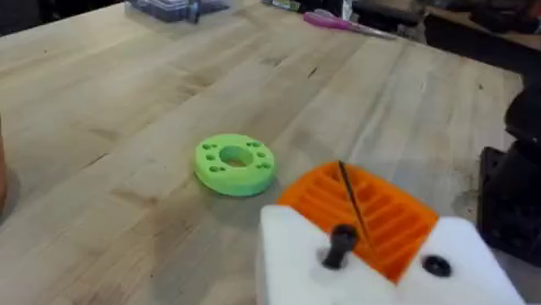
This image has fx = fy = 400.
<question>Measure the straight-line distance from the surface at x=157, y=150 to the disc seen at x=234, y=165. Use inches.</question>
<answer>approx 3.5in</answer>
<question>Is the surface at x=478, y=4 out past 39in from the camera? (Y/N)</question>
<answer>Y</answer>
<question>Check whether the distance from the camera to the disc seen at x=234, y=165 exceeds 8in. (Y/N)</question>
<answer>Y</answer>
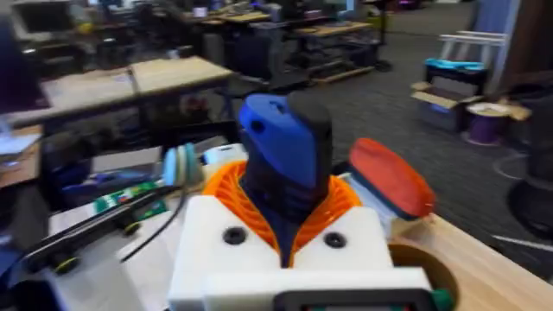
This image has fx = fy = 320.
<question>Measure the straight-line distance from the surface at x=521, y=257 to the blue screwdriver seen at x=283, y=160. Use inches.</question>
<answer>approx 83.5in</answer>
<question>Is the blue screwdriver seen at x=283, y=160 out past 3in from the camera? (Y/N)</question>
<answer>Y</answer>
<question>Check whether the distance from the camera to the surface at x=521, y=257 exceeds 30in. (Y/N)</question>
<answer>Y</answer>
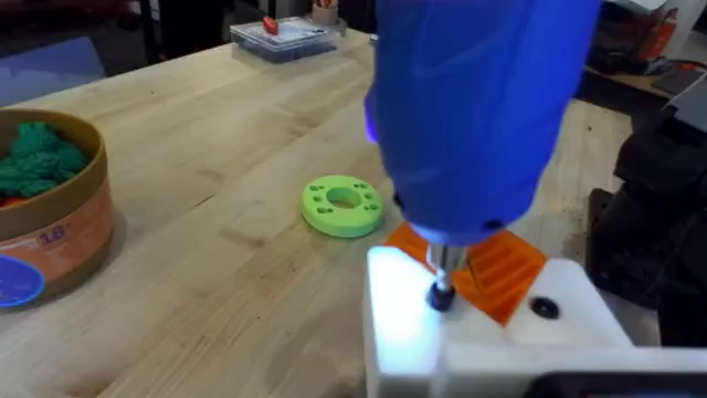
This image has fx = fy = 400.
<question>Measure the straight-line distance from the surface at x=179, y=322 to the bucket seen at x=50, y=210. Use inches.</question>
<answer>approx 4.6in</answer>
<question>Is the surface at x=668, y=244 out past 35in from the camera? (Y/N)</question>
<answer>N</answer>
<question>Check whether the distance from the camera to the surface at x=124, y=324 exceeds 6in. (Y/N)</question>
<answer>Y</answer>
